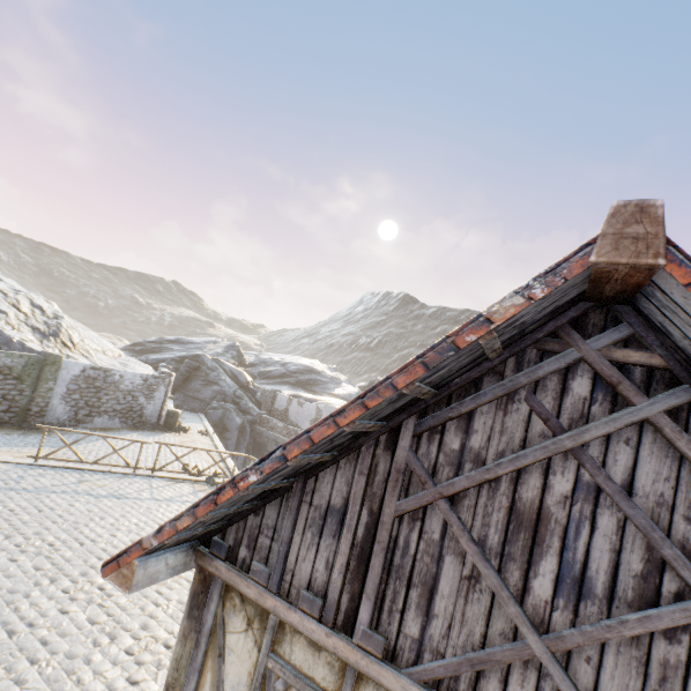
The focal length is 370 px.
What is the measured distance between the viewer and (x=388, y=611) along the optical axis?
8.32 feet

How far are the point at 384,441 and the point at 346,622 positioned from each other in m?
1.32

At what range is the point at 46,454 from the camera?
12.0 m

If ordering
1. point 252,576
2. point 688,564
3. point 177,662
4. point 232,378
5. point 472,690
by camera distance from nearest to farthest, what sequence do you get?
point 688,564
point 472,690
point 252,576
point 177,662
point 232,378

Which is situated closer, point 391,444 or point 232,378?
point 391,444

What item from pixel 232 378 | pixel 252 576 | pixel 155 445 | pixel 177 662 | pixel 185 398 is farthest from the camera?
pixel 232 378

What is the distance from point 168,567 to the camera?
3061 mm

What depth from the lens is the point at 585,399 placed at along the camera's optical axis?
90.6 inches

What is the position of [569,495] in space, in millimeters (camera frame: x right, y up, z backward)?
(1354, -915, -2231)

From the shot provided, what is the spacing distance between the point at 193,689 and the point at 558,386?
4143mm

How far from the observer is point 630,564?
204 centimetres

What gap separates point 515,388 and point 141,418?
21.6 meters

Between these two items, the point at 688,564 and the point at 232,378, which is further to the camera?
the point at 232,378

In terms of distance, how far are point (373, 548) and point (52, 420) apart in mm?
18978

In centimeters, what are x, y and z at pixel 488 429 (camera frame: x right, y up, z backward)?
(97, -58, -251)

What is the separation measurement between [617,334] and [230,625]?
395 centimetres

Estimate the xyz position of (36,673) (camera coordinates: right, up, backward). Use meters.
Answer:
(-4.29, -4.56, -4.98)

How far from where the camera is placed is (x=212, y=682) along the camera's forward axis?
10.8 feet

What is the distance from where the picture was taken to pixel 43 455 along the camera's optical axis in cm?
1195

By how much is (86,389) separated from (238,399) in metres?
14.3

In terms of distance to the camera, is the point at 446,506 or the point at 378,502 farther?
the point at 378,502

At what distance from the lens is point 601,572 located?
2.09 metres

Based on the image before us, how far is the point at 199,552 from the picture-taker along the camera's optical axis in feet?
10.8
